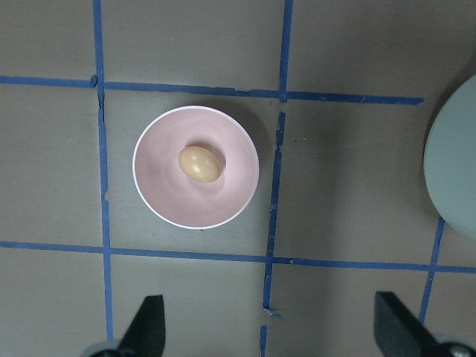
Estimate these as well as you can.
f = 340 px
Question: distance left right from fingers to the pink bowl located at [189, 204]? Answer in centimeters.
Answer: left by 8.2 cm

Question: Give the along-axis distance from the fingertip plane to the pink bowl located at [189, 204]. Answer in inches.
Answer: 11.7 in

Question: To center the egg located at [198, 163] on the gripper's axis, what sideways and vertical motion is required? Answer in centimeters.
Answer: left by 6.6 cm, then up by 4.6 cm

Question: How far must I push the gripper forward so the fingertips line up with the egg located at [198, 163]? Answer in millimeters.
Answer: 280 mm

